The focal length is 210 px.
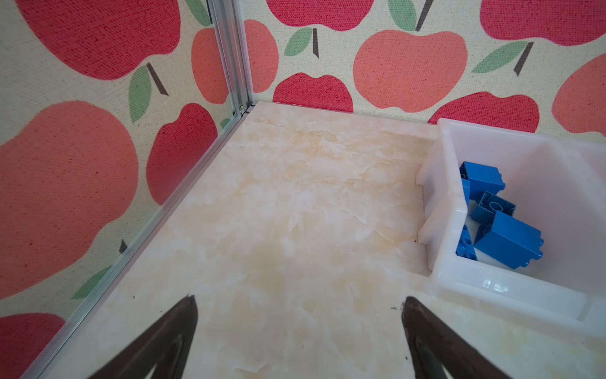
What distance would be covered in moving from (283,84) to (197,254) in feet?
1.20

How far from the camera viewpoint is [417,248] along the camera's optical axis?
23.6cm

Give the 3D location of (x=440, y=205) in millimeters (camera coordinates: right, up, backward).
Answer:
(137, -17, -205)

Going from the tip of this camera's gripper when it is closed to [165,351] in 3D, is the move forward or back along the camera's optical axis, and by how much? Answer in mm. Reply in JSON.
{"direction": "back", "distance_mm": 20}

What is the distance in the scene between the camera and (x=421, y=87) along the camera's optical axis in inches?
15.50

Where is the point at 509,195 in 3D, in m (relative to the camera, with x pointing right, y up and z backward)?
(0.271, -0.012, -0.272)

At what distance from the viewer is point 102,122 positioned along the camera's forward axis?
0.760ft

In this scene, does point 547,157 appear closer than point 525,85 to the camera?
Yes

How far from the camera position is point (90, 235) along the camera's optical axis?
0.774ft

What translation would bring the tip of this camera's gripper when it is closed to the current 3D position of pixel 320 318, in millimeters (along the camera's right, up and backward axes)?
(19, -61, -96)

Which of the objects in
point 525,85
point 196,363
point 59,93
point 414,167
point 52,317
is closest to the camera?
point 196,363

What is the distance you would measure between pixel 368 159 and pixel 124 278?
33.3cm

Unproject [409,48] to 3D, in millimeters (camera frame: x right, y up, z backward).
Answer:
(189, 220, -362)

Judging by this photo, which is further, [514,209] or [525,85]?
[525,85]

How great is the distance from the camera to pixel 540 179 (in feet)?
0.78

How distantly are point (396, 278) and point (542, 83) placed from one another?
1.344 feet

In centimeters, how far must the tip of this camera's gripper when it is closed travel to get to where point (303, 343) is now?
11.2

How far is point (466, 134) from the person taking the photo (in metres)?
0.25

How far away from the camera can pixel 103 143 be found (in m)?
0.24

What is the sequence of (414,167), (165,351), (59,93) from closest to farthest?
(165,351), (59,93), (414,167)

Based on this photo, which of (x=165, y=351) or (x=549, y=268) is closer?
(x=165, y=351)

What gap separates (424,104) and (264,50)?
33.0cm

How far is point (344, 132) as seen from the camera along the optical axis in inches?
14.94

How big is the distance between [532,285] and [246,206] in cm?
27.6

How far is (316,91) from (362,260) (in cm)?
34.7

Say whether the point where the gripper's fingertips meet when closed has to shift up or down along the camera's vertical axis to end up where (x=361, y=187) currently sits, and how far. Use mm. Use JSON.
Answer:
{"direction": "up", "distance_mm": 48}

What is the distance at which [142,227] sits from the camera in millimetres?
301
